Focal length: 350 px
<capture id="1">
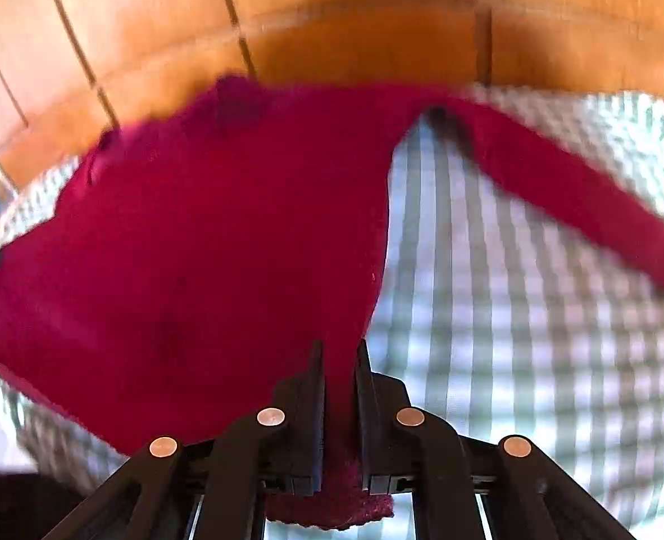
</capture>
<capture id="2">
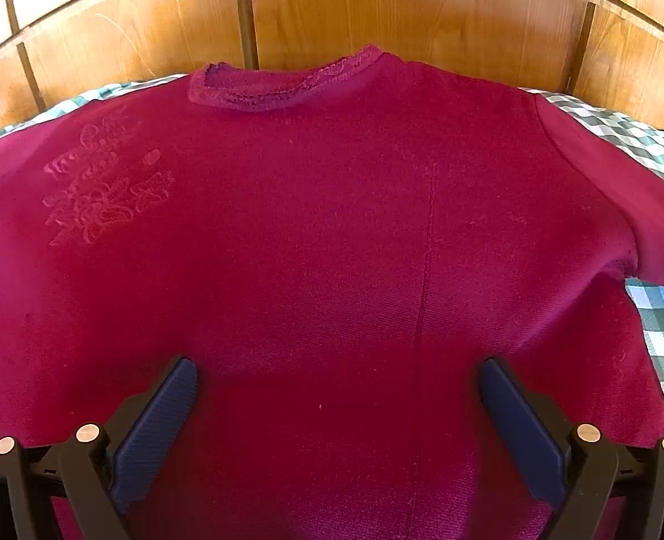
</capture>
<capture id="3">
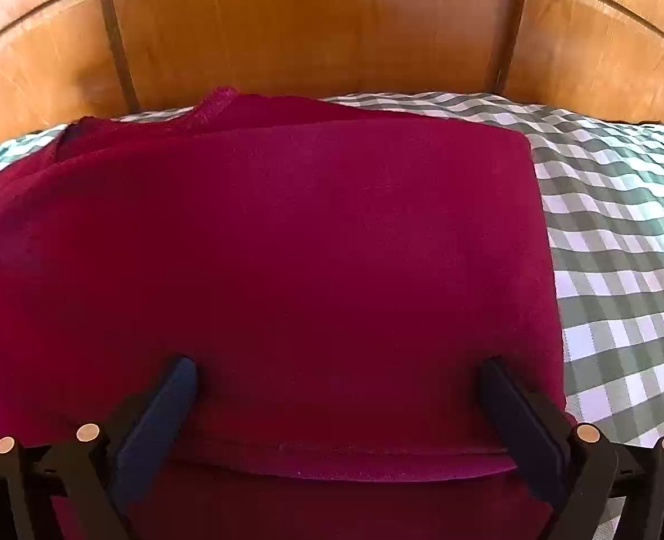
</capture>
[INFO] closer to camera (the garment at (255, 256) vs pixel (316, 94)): The garment at (255, 256).
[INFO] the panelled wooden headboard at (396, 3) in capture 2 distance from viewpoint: 27.7 cm.
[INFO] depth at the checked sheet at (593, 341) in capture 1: 18.4 cm.
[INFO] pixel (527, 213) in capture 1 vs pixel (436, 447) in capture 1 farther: Pixel (527, 213) in capture 1.
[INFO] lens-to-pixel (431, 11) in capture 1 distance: 38.3 cm.
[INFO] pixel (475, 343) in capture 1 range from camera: 20.8 cm.
